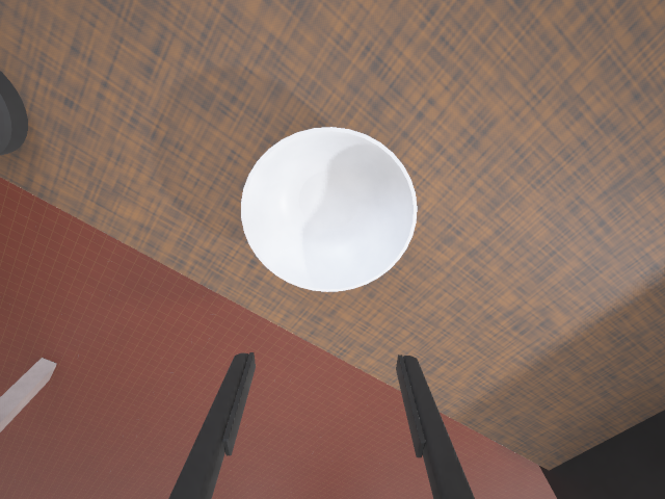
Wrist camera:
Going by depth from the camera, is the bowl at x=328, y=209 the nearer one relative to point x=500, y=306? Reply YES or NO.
YES.
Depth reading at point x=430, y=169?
About 31 cm.
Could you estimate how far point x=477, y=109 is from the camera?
About 29 cm.
